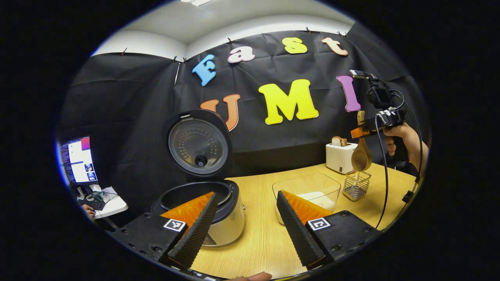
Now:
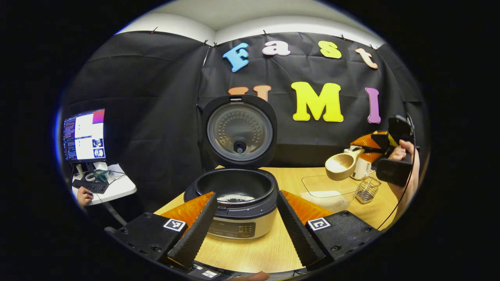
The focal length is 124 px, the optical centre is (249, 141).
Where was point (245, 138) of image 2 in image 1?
[204, 151]
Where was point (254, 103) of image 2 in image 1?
[202, 117]
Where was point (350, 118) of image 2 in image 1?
[326, 111]
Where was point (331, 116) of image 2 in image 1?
[305, 113]
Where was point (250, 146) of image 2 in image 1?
[211, 159]
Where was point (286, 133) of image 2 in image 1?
[261, 139]
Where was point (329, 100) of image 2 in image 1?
[300, 97]
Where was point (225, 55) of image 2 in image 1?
[194, 70]
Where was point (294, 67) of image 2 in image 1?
[260, 71]
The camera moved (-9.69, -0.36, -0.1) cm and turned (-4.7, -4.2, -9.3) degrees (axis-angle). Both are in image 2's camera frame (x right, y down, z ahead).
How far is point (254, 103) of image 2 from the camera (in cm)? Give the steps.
Match in image 1: (202, 117)
Lens distortion: too large to triangulate
Estimated depth ≈ 29.6 cm
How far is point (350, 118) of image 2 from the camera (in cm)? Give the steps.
Match in image 1: (326, 111)
Lens distortion: too large to triangulate
Estimated depth ≈ 57.8 cm
